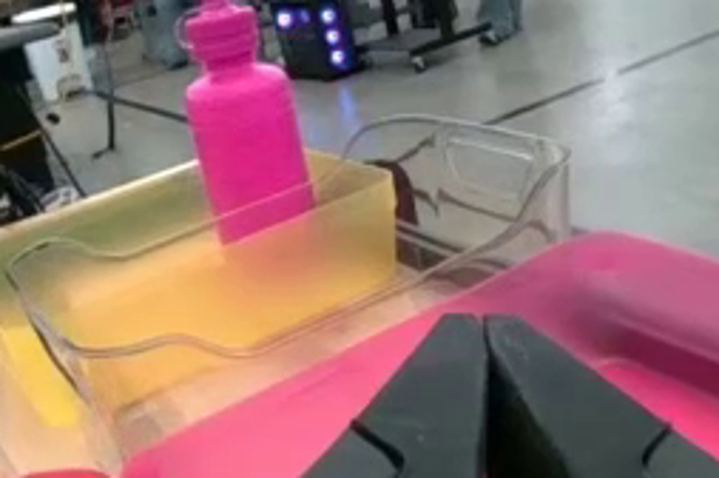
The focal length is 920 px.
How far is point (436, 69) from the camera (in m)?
5.028
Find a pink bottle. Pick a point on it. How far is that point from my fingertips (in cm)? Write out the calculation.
Where the fingertips would meet: at (482, 348), depth: about 10.9 cm
Pink bottle: at (237, 101), depth: about 60.6 cm
Forward = object depth - fingertip depth = 60.6 - 10.9 = 49.7 cm
Right of the fingertips: about -11.3 cm
Down from the fingertips: about -7.8 cm
Straight-line distance = sqrt(forward^2 + right^2 + down^2) = sqrt(49.7^2 + (-11.3)^2 + (-7.8)^2) = 51.6 cm
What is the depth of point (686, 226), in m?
2.658
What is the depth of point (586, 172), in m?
3.203
